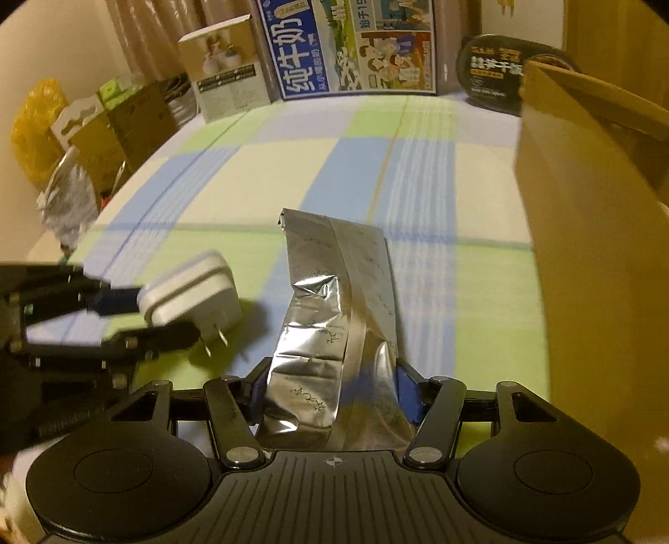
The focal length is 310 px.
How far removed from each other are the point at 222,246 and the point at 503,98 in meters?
0.438

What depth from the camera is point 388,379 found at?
0.394 ft

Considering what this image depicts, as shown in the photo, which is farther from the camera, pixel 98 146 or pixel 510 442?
pixel 98 146

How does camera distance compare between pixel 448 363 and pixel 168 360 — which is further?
pixel 168 360

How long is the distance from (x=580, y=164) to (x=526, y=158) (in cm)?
12.9

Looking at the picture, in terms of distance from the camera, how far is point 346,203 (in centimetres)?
28.0

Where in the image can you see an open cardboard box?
[598,209]

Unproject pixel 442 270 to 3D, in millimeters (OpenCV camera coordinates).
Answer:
(79, -14, 218)

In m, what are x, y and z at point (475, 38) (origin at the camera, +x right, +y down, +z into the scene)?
(0.208, -0.367, 0.312)

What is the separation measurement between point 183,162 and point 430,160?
0.350 metres

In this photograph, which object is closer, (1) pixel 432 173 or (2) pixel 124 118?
(1) pixel 432 173

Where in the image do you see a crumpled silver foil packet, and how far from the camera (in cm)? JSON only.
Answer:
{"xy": [339, 318], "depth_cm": 13.2}

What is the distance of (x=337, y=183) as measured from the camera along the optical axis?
301mm

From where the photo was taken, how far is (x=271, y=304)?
223mm

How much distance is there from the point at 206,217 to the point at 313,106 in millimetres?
281

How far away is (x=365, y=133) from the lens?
36.2 centimetres

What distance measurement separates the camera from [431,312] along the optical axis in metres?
0.199

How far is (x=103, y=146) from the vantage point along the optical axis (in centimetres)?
79.7

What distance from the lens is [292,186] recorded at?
31.2 cm
